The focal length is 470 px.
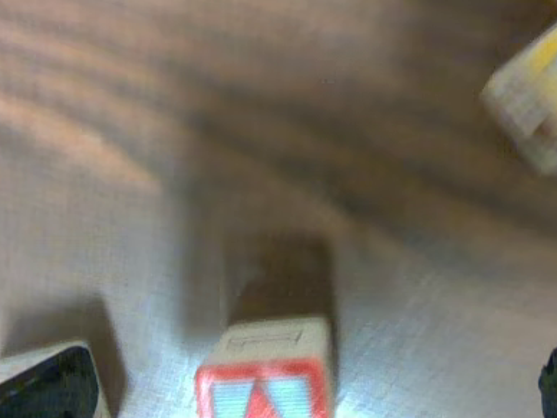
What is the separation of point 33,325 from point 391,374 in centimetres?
10.9

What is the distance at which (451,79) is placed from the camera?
12.6 cm

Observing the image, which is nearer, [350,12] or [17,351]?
[350,12]

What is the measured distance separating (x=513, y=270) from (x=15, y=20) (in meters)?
0.162

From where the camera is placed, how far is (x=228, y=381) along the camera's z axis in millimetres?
108

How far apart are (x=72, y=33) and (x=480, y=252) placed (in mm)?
134

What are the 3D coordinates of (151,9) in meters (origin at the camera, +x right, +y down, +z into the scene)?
(-0.036, -0.057, 0.137)

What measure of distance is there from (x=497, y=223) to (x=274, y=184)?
6.4 centimetres

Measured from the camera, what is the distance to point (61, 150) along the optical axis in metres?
0.144

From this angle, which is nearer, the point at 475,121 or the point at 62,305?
the point at 475,121

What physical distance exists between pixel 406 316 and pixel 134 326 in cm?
8.1

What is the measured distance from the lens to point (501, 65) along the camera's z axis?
4.87 inches

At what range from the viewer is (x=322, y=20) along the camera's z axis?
0.427 feet

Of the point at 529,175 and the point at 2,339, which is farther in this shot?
the point at 2,339

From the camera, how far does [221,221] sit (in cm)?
13.8

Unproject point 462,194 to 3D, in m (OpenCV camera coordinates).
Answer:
(0.052, -0.004, 0.127)

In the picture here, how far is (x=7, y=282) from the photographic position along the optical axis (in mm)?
148

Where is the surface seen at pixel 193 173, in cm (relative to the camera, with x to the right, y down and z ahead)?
(-2.4, -1.0, 13.8)

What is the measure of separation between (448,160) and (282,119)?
48 mm

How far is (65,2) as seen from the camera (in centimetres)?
14.1

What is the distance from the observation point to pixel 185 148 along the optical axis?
0.138 m
